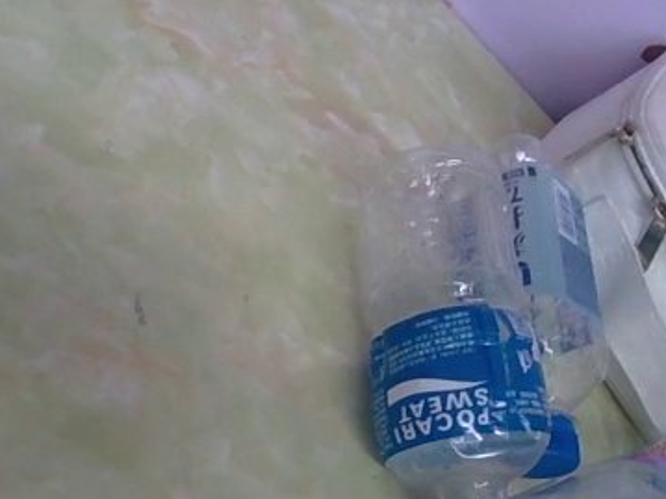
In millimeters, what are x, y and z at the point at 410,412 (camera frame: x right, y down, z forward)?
(27, 56, 247)

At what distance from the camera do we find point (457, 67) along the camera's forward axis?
472 mm

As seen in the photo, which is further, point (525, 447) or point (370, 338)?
point (370, 338)

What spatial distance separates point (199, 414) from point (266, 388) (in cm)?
3.1

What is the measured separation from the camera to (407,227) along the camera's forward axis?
28.0 centimetres

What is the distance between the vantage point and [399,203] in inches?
11.29

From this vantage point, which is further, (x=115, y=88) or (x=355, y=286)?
(x=355, y=286)

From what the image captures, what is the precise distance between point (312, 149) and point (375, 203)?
0.052 m

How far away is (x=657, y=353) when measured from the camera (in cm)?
37.3

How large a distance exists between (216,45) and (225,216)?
8.7 centimetres

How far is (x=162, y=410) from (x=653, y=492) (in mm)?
208

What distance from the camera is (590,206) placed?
382 mm

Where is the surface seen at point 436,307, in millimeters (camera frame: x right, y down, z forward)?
(37, 21, 262)

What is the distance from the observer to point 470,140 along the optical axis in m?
0.441

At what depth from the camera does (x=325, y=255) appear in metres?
0.311

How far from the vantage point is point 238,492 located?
0.754ft

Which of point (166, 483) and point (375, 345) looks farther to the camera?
point (375, 345)

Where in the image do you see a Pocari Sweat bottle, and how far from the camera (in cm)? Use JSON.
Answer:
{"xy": [455, 377], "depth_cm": 24.6}
